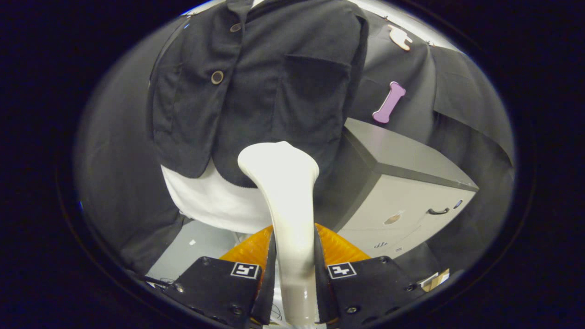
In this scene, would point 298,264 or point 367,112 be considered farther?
point 367,112

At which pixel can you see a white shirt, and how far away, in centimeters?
(210,200), 25.8 centimeters

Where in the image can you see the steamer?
(286, 200)

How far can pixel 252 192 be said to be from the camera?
248mm

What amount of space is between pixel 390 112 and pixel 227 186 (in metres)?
0.874

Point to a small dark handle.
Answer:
[438, 211]

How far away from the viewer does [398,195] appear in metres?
0.172

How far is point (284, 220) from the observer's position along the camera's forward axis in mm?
115

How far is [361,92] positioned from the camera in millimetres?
593

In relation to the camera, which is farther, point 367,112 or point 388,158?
point 367,112

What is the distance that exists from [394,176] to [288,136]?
158mm

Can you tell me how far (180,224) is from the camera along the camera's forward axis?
0.914 m

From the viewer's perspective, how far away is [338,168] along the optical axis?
0.261m

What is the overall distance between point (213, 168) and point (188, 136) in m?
0.076

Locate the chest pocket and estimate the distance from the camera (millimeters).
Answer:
[312,83], 173 millimeters

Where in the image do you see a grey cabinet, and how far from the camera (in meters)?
(413, 191), 0.167 meters

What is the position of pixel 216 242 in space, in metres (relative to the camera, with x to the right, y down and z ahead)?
(-0.604, 0.694, 0.900)

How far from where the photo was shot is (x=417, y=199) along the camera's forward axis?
17.6 cm

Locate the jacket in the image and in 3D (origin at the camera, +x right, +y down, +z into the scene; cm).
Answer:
(256,85), at (-4.9, -12.3, 17.1)

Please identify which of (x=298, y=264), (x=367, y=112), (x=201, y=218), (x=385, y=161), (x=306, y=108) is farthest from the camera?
(x=367, y=112)

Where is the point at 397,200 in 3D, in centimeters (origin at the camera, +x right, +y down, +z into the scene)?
(16.0, 6.2, 17.8)

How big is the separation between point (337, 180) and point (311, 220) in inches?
5.95

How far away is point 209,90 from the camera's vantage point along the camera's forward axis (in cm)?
16.5
